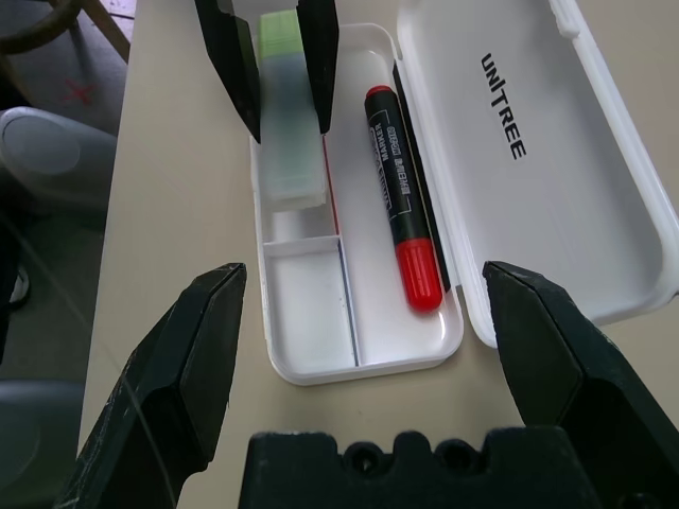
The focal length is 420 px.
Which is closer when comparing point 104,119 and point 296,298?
point 296,298

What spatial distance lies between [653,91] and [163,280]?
0.306 metres

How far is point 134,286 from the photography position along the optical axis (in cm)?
19.7

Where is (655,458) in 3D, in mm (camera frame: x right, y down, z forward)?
(52, 33, 66)

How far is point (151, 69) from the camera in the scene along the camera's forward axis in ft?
0.799

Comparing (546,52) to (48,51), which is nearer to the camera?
(546,52)

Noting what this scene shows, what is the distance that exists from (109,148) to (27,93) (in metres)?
1.072

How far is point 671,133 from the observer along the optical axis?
24.4cm

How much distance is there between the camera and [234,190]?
21.8 cm

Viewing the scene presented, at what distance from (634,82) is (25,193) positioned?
46.3 centimetres

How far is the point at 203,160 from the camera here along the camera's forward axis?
0.734 feet

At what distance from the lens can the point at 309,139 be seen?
177 mm

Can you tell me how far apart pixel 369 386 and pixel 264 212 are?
0.097 meters

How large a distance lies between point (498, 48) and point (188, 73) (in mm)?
170

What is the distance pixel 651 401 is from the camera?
0.072 meters

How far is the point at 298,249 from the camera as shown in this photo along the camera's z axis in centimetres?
20.2

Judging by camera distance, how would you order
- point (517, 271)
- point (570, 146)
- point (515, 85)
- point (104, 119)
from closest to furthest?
point (517, 271) < point (570, 146) < point (515, 85) < point (104, 119)

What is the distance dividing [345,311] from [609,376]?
128 millimetres

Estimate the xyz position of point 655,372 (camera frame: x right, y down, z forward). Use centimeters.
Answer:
(15.0, 5.5, 19.3)

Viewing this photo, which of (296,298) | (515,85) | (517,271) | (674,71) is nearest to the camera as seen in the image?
(517,271)

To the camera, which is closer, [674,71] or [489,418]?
[489,418]

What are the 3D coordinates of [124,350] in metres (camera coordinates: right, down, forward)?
(-0.094, 0.043, 0.186)

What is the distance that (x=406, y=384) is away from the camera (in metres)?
0.188
